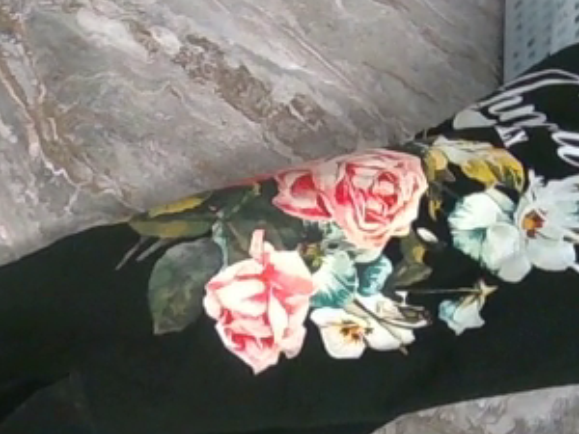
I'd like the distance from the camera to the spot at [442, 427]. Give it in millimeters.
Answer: 432
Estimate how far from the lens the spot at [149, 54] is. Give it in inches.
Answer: 14.5
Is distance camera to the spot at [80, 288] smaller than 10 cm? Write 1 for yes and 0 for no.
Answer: 0
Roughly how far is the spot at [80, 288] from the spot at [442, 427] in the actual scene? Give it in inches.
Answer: 9.2
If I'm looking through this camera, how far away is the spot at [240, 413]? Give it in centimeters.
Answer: 31.5
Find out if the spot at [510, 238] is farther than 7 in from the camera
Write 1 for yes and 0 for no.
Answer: 1
